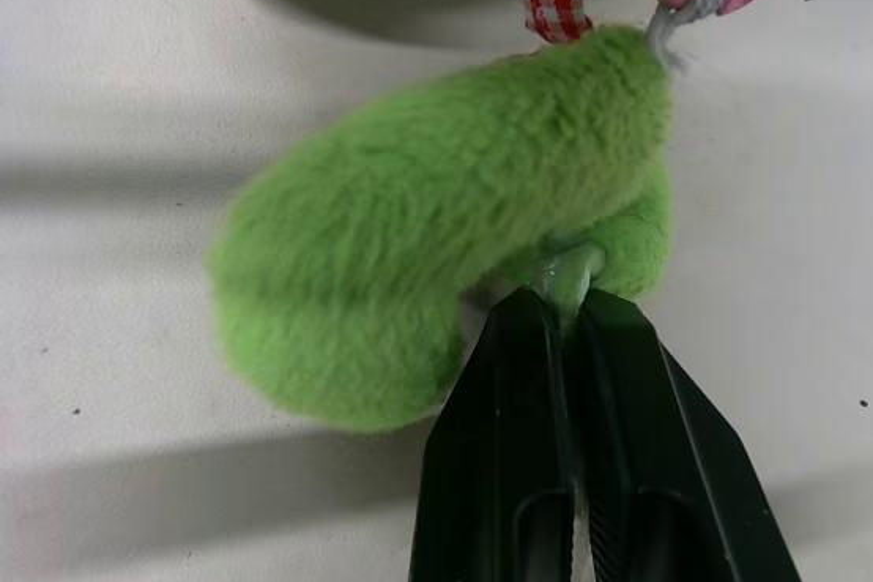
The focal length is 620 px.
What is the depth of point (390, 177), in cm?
6.8
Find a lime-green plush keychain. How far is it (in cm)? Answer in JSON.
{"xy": [426, 267], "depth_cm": 7.2}
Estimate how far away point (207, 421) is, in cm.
8.9
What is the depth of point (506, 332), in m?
0.07
